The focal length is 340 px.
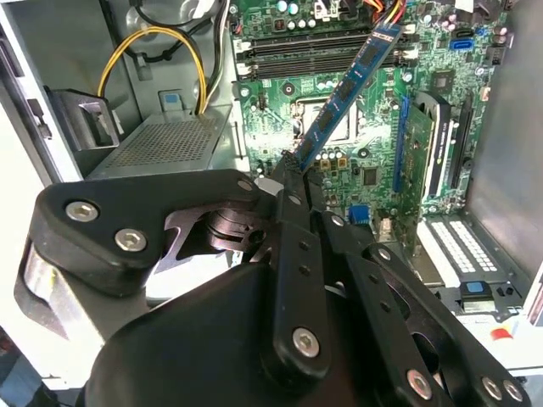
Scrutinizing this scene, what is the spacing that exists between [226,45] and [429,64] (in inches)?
7.44

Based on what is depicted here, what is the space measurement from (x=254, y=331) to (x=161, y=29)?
272mm

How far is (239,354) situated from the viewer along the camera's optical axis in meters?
0.063

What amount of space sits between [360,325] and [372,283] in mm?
15

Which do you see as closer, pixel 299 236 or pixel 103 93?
pixel 299 236

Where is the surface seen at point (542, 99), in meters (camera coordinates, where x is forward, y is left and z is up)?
(0.263, -0.215, 0.081)

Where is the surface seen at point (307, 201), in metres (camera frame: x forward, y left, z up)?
(0.137, -0.015, 0.000)

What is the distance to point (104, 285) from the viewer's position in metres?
0.069

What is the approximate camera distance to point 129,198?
0.083m

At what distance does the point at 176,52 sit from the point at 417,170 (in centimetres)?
25.1

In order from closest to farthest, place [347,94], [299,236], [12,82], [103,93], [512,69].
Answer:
[299,236] < [347,94] < [12,82] < [103,93] < [512,69]

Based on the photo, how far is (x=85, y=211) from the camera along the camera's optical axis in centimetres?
7.3

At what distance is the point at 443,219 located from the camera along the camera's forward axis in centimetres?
39.5

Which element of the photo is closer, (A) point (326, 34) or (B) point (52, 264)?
(B) point (52, 264)

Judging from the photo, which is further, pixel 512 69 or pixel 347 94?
pixel 512 69

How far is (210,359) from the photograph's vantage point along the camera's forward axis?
0.060 meters

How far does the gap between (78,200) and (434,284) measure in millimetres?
316

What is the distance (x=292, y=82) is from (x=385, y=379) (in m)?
0.297

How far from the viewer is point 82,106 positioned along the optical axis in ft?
0.652

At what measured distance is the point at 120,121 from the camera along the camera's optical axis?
299mm

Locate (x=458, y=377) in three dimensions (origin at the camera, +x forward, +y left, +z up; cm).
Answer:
(8.1, -4.6, -4.3)

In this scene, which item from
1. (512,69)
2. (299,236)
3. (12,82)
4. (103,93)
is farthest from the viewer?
(512,69)

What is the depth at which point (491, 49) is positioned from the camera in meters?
0.292
